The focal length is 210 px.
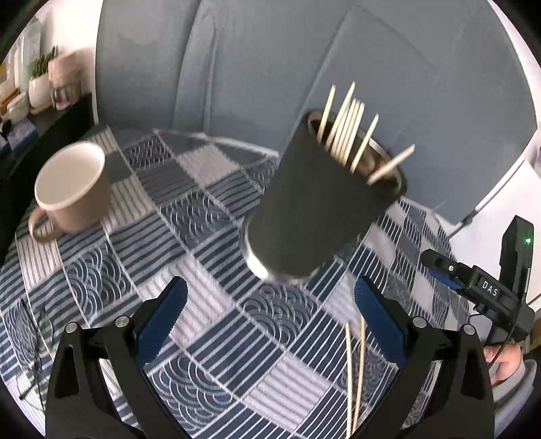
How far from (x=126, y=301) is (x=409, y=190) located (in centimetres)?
61.6

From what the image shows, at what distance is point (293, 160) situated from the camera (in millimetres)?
152

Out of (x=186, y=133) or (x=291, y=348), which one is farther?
(x=186, y=133)

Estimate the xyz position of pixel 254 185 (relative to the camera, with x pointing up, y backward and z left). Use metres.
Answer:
(0.053, -0.316, 0.023)

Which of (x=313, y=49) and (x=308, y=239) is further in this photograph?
(x=313, y=49)

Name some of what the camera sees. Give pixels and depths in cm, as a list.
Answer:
- blue-and-white patterned cloth [203,324]: 17.9 cm

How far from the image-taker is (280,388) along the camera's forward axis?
162mm

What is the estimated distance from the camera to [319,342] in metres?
0.207

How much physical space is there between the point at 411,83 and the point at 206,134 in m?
0.382

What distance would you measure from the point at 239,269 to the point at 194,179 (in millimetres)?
146

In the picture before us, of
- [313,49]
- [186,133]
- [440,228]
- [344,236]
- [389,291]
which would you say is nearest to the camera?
[344,236]

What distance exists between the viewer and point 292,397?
157mm

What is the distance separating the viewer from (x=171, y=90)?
10.34 inches

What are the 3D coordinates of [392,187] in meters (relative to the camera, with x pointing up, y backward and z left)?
(0.029, -0.159, -0.109)

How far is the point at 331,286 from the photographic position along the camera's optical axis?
0.848 ft

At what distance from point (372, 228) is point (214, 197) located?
0.289m

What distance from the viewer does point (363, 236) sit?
340mm

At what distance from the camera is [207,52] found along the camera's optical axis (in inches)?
8.65
